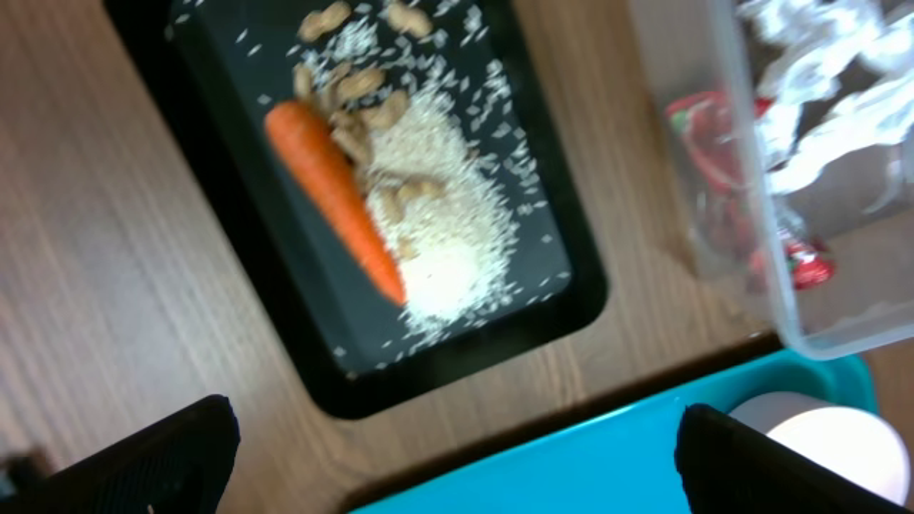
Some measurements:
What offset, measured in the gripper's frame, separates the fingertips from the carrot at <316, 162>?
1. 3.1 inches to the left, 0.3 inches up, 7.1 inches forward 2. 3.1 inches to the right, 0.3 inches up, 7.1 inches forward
1
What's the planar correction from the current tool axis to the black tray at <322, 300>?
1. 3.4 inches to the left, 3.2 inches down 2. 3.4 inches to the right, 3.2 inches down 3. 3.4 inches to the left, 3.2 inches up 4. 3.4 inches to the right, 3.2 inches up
1
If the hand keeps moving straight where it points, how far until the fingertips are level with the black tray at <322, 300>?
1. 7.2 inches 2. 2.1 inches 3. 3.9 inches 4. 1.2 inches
1
